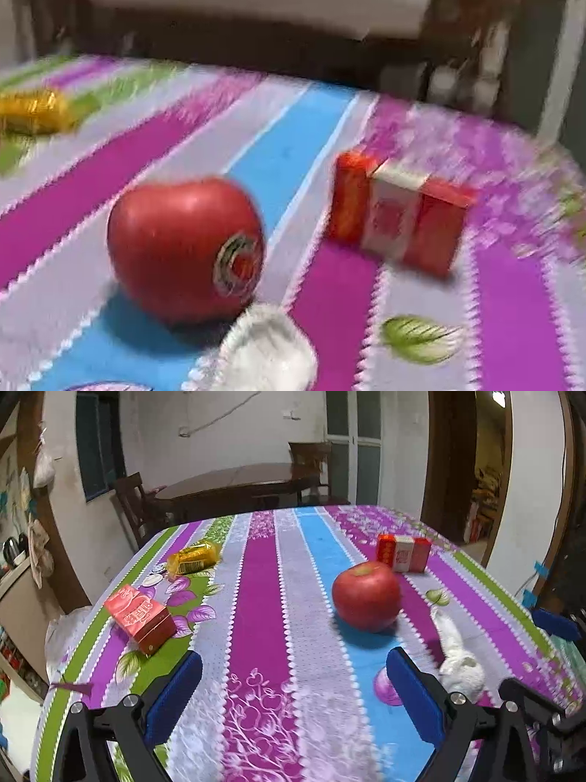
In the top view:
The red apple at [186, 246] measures 7.2 centimeters across.
